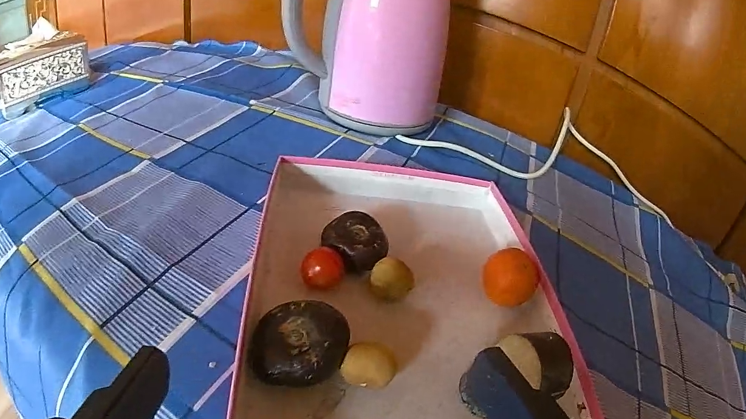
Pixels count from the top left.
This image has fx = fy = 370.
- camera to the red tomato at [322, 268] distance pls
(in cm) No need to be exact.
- 22 cm
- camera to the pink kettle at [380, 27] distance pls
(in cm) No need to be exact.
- 34 cm
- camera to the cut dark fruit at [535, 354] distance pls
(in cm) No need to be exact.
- 14 cm
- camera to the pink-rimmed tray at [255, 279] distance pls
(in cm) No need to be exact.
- 20 cm
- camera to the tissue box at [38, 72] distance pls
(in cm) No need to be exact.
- 41 cm
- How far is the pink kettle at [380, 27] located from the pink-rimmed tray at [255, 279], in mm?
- 290 mm
